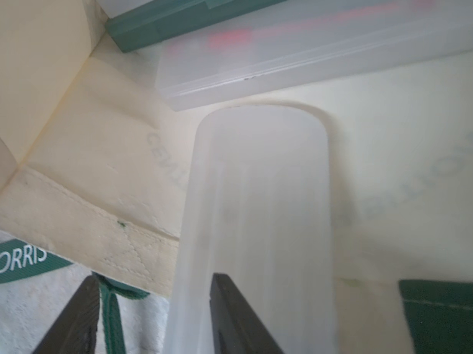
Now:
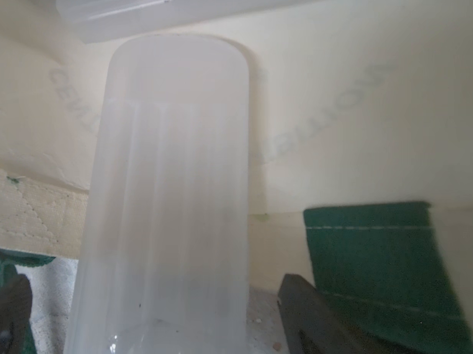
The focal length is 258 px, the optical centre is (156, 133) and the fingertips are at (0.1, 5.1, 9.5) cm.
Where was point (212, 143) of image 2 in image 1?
[292, 200]
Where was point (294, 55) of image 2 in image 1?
[379, 118]
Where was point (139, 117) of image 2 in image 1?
[222, 176]
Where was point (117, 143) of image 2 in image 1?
[203, 198]
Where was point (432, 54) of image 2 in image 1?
out of view
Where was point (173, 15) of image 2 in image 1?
[252, 87]
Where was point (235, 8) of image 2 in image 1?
[312, 78]
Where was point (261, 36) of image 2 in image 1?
[340, 101]
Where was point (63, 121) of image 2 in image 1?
[156, 176]
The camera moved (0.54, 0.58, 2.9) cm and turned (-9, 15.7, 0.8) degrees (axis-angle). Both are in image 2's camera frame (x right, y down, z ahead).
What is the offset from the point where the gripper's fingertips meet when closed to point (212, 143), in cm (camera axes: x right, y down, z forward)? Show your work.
Same point in image 1: (292, 200)
Lens distortion: small, but non-square pixels can throw off triangulation
Estimated depth ≈ 13.0 cm
Right of the camera = (x - centre x) × depth / focal length = (212 - 156) × 13.0 / 258 = 2.8 cm
Down from the camera = (y - centre y) × depth / focal length = (143 - 133) × 13.0 / 258 = 0.5 cm
Offset = (right, down, depth) - fingertips = (2.8, 0.5, 13.0) - (0.1, 5.1, 9.5) = (2.7, -4.6, 3.5) cm
Between the fingers? no
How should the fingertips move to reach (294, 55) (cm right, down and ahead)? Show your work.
Same point in image 1: (379, 118)
Lens distortion: small, but non-square pixels can throw off triangulation
Estimated depth ≈ 13.3 cm
Right of the camera ≈ 7.1 cm
Down from the camera ≈ -3.8 cm
Offset = (right, down, depth) - fingertips = (7.1, -3.8, 13.3) - (0.1, 5.1, 9.5) = (7.0, -8.9, 3.8) cm
Between the fingers? no
